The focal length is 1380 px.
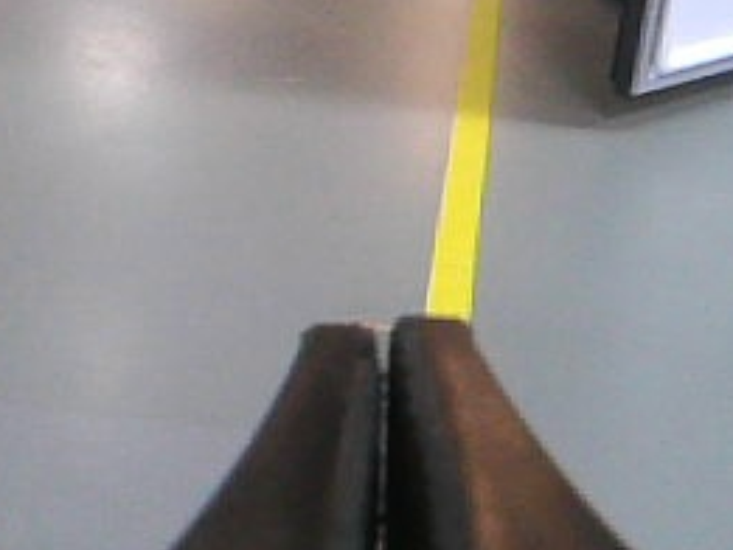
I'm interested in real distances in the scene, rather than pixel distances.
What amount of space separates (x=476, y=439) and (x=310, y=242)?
1.71 m

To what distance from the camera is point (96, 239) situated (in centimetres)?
179.4

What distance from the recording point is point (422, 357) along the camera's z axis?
123mm

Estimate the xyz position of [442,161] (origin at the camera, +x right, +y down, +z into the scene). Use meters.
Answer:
(0.110, -0.164, 2.018)

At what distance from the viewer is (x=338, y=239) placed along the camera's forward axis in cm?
182.4

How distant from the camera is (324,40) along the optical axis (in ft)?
7.66

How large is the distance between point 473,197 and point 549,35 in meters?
0.58

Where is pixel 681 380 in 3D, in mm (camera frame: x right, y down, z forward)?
(364, 120, 1640)

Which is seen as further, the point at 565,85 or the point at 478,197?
the point at 565,85

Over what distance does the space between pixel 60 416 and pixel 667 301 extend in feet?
2.46

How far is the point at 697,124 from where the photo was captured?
2143 millimetres

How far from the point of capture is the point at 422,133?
6.815 feet

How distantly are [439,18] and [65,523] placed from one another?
1.33 meters

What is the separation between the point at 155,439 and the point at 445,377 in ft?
4.62

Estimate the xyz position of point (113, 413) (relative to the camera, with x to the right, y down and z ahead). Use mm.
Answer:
(-270, 146, 1523)

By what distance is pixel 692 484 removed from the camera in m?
1.50

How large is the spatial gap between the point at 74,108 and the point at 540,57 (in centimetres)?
78.6

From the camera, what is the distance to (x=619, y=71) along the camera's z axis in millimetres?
2154

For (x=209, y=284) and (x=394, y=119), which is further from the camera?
(x=394, y=119)

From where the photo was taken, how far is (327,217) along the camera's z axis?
1869 millimetres

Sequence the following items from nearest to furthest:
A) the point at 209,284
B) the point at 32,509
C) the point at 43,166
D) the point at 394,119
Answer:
the point at 32,509 < the point at 209,284 < the point at 43,166 < the point at 394,119

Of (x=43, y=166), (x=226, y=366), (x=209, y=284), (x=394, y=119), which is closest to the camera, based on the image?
(x=226, y=366)

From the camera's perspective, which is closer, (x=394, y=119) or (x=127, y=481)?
(x=127, y=481)
